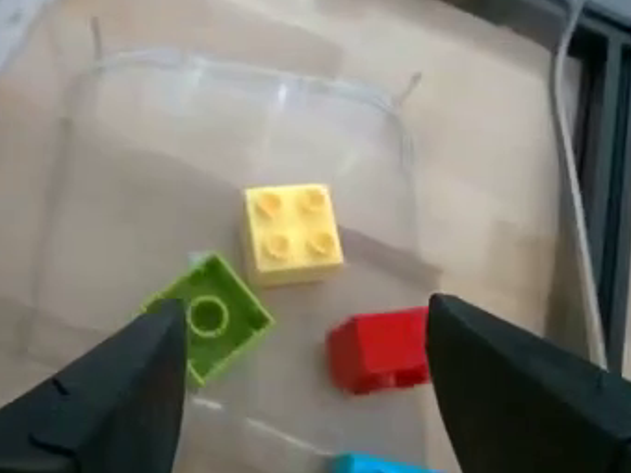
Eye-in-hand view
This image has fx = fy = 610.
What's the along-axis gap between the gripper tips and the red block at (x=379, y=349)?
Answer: 8.7 cm
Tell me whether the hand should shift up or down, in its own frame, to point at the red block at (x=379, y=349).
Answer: down
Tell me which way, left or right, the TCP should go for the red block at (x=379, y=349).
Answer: right
